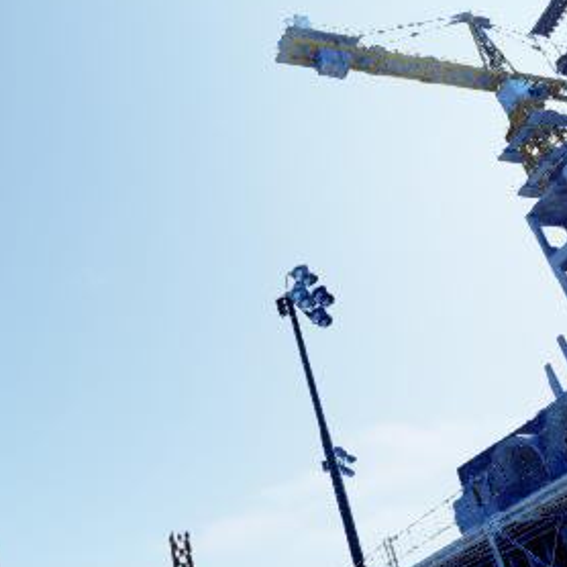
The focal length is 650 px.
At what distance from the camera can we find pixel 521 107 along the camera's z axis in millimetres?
63161

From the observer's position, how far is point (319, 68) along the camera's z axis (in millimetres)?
58294

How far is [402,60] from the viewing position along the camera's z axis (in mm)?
61648

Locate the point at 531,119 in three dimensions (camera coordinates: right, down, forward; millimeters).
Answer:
(21763, -13886, 59921)

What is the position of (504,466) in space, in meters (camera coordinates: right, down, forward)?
(4.44, 3.73, 12.76)

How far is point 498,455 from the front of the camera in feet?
41.4

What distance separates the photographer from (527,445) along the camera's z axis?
41.6 ft

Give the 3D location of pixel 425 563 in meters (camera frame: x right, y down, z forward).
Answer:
(2.59, 5.16, 11.36)

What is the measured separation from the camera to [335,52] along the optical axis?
59.0m

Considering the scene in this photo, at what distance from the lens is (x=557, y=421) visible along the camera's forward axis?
1090 cm

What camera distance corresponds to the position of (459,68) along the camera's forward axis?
209 ft

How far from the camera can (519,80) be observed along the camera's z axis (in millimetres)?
65716
